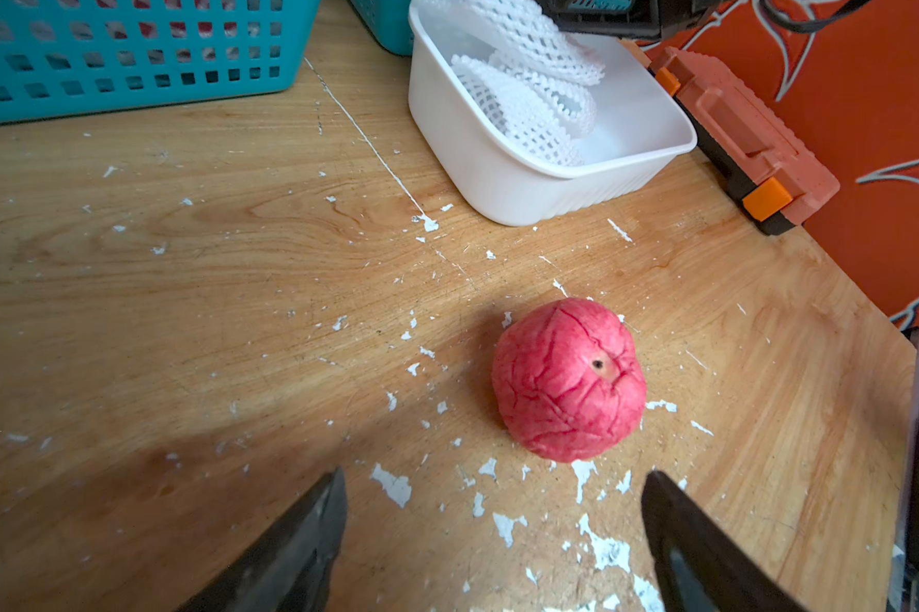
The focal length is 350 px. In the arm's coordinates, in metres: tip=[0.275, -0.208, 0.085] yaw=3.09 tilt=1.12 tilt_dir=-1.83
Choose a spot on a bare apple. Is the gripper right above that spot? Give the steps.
Bare apple: pixel (569, 378)
Going straight down, the gripper lands at: (433, 511)
Error right in the image ≈ 0.036 m
Error up in the image ≈ 0.040 m
Image right, in the arm's axes = (cos(yaw), sin(yaw)) = (cos(3.09), sin(3.09)) = (-0.999, 0.052)
Image up, in the arm's axes = (-sin(yaw), cos(yaw)) = (-0.052, -0.999)
Move = error right · image right + error up · image up = 0.036 · (-0.999, 0.052) + 0.040 · (-0.052, -0.999) = (-0.038, -0.038) m
New position = tip + move = (0.275, -0.208) + (-0.038, -0.038) = (0.237, -0.246) m
Length of the move = √((-0.038)² + (-0.038)²) = 0.054 m
Lined up (within 0.02 m)? 0.054 ≥ 0.02, so no
